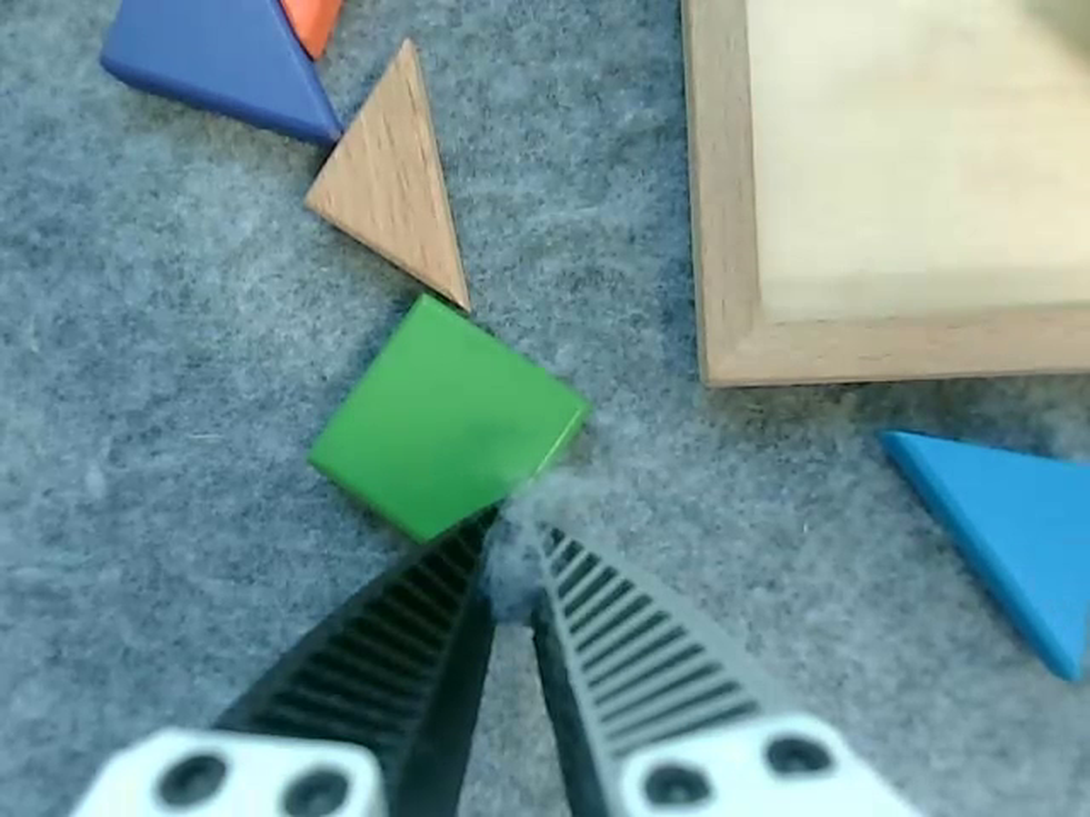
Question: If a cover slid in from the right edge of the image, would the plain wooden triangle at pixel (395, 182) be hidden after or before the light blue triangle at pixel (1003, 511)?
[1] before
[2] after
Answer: 2

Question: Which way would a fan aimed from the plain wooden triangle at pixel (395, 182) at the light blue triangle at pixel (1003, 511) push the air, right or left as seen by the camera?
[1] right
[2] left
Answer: 1

